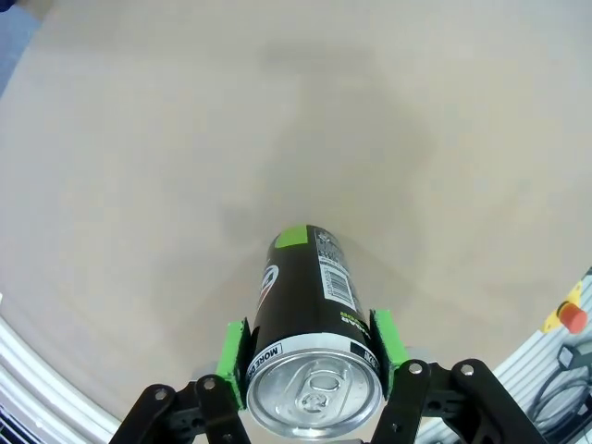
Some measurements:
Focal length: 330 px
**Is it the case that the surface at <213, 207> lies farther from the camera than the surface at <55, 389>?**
no

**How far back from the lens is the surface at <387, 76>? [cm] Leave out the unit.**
22.3

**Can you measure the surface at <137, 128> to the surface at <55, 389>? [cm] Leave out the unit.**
36.2

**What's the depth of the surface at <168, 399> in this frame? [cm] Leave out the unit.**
9.5

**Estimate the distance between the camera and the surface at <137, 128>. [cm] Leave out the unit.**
23.3

